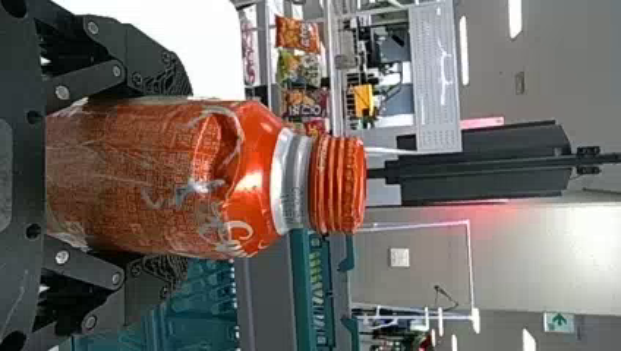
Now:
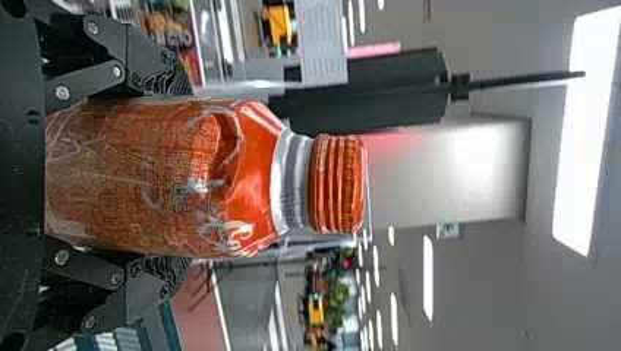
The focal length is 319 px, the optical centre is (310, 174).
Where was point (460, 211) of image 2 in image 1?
[581, 300]
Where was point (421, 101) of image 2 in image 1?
[540, 172]
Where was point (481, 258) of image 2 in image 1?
out of view
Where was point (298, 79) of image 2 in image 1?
[412, 147]
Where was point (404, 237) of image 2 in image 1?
[496, 327]
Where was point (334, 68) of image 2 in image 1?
[449, 137]
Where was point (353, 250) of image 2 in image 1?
[426, 336]
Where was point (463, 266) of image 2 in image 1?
out of view
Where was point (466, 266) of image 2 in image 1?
out of view
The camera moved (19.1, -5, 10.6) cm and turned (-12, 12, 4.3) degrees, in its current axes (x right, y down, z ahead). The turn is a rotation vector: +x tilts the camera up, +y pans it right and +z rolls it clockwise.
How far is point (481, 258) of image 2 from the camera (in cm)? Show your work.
In image 1: out of view, so can't triangulate
Estimated depth ≈ 289.5 cm
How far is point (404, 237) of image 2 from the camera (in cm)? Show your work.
In image 1: (496, 327)
Lens distortion: small
With the camera's turn undone = (496, 327) rotated by (12, -12, -4.3) degrees = (413, 232)
Parallax in x = 413 - 404 = 9 px, too small to triangulate
Estimated depth ≈ 512.3 cm
